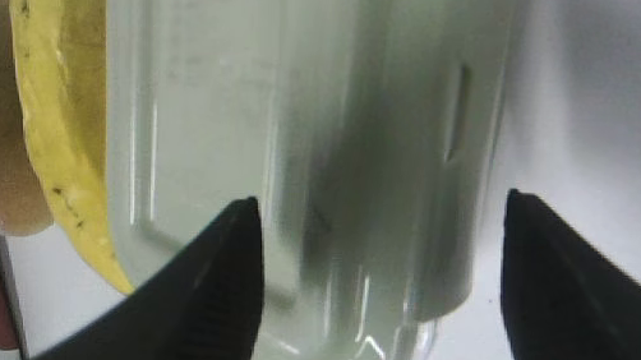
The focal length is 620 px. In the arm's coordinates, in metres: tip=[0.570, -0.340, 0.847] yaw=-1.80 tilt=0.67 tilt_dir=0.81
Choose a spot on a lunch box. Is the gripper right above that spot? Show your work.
Lunch box: pixel (307, 78)
Spot straight below the gripper: (402, 226)
Gap right in the picture ≈ -0.019 m
Gap up in the picture ≈ 0.030 m
Picture right, in the arm's axes = (cos(yaw), sin(yaw)) = (cos(-1.80), sin(-1.80)) = (-0.227, -0.974)
Picture up, in the arm's axes = (-sin(yaw), cos(yaw)) = (0.974, -0.227)
Move = gap right · picture right + gap up · picture up = -0.019 · (-0.227, -0.974) + 0.030 · (0.974, -0.227) = (0.034, 0.012) m
New position = tip + move = (0.570, -0.340) + (0.034, 0.012) = (0.604, -0.328) m
Distance to move = √(0.034² + 0.012²) = 0.036 m
Lined up (within 0.02 m)? 0.036 ≥ 0.02, so no
